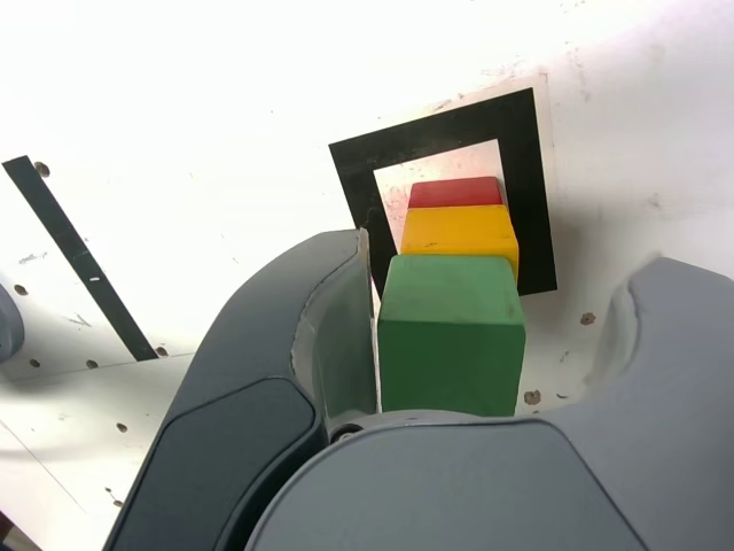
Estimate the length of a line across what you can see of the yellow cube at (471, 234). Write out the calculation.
True span ~ 4.6 cm
Endpoints: (406, 219), (517, 245)
Apparent span = sqrt((517 - 406)**2 + (245 - 219)**2) = 114 px
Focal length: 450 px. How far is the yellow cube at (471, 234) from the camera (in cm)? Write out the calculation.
Distance from the camera = focal length * true span / apparent span = 450 * 4.6 / 114 = 18.2 cm
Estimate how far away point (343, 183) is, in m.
0.231
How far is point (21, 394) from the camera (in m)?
0.363
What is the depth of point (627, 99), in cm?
19.2
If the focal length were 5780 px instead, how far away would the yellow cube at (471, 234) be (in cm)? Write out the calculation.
Distance from the camera = focal length * true span / apparent span = 5780 * 4.6 / 114 = 233.2 cm
